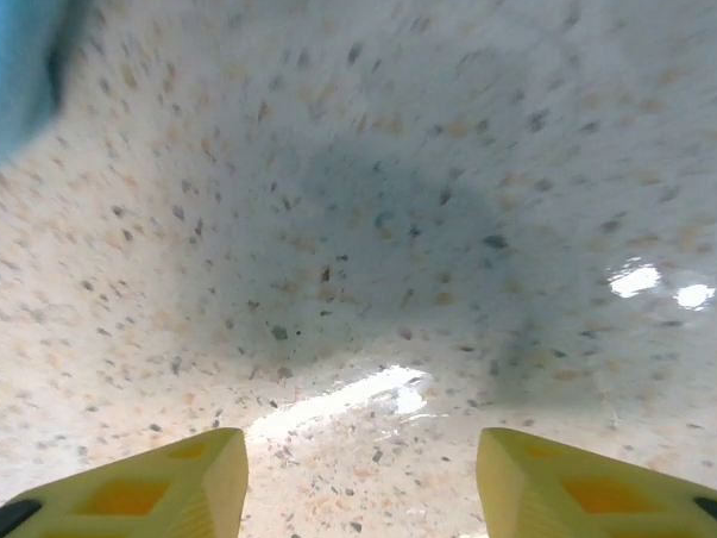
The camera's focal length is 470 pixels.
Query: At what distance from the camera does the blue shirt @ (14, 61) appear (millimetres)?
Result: Around 81 millimetres.
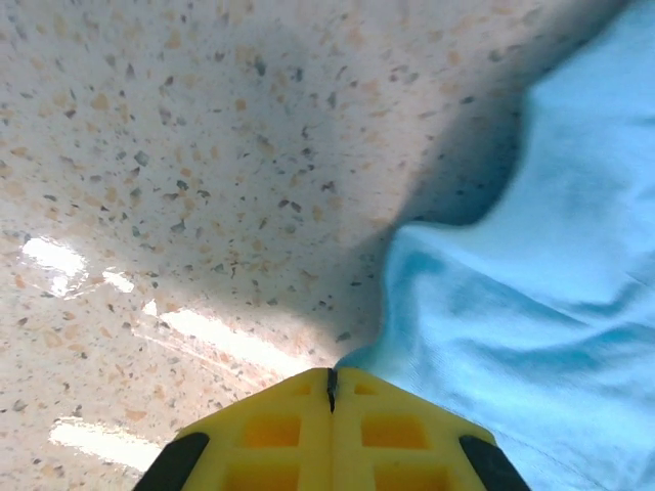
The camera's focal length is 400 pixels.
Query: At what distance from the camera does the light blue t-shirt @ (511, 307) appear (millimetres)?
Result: Around 115 millimetres.
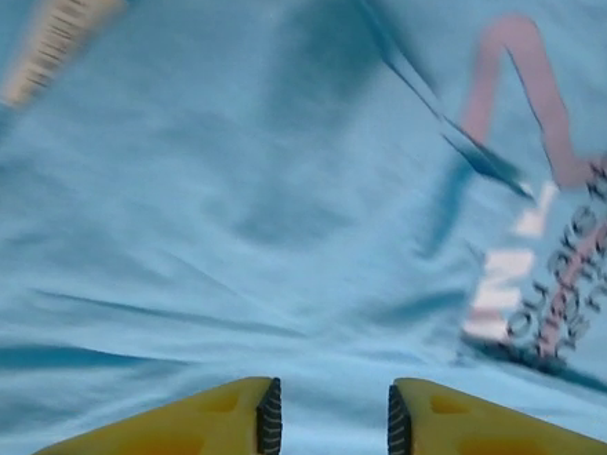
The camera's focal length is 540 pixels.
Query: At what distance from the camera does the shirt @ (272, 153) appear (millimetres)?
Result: Around 177 millimetres.
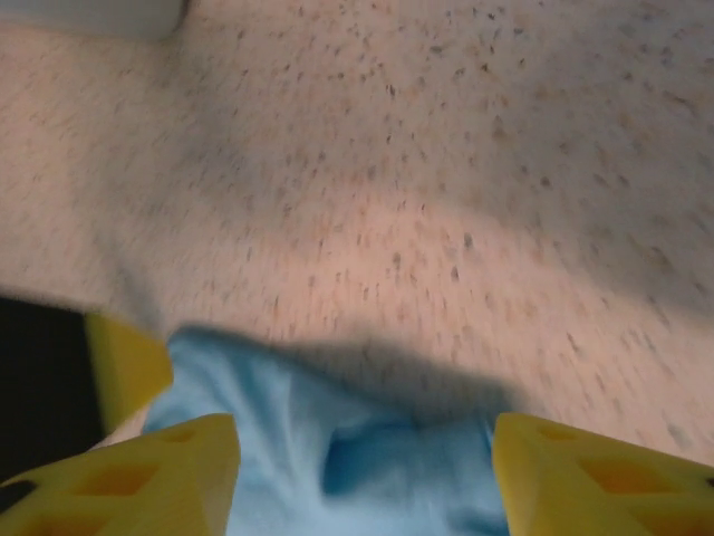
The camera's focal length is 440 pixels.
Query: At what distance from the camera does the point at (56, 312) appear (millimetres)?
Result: Around 111 millimetres.
